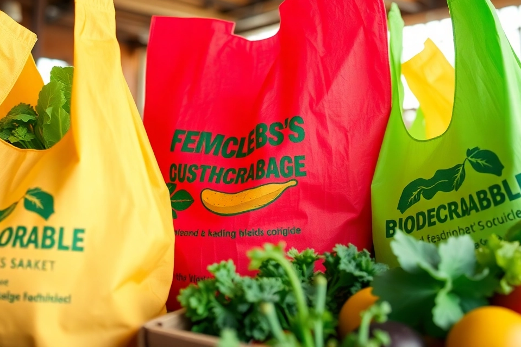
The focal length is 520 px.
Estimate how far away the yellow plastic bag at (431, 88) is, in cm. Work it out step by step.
Edge pixels: (418, 52), (444, 131)
True size ≈ 15.2 cm
Apparent size = √((444 − 418)² + (131 − 52)²) = 83 px
Distance = focal length × true size ÷ apparent size = 520 × 15.2 ÷ 83 = 95.2 cm
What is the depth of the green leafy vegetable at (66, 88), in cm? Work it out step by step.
Edge pixels: (70, 65), (66, 111)
True size ≈ 6.9 cm
Apparent size = √((70 − 66)² + (111 − 65)²) = 46 px
Distance = focal length × true size ÷ apparent size = 520 × 6.9 ÷ 46 = 78.0 cm
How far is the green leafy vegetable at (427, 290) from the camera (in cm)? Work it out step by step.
Edge pixels: (372, 283), (498, 283)
True size ≈ 11.6 cm
Apparent size = 498 − 372 = 126 px
Distance = focal length × true size ÷ apparent size = 520 × 11.6 ÷ 126 = 47.9 cm
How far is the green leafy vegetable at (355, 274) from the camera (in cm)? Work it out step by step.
Edge pixels: (331, 312), (384, 263)
True size ≈ 8.3 cm
Apparent size = √((384 − 331)² + (312 − 263)²) = 72 px
Distance = focal length × true size ÷ apparent size = 520 × 8.3 ÷ 72 = 59.9 cm
